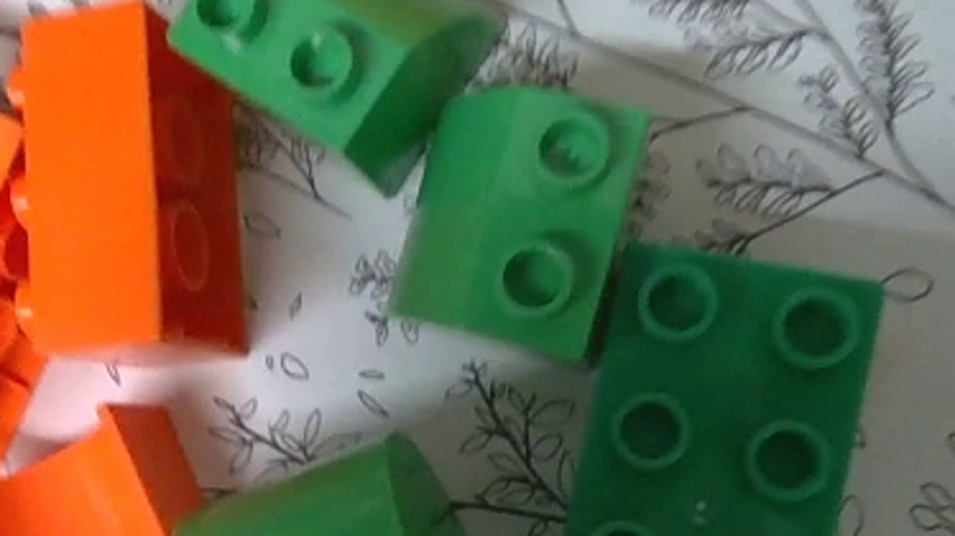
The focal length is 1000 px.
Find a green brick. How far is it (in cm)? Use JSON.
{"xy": [736, 361], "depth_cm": 12.1}
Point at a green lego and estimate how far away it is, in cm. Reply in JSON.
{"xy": [351, 44], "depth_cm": 12.6}
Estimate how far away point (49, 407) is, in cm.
17.0
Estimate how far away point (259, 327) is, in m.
0.16
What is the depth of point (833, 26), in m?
0.14
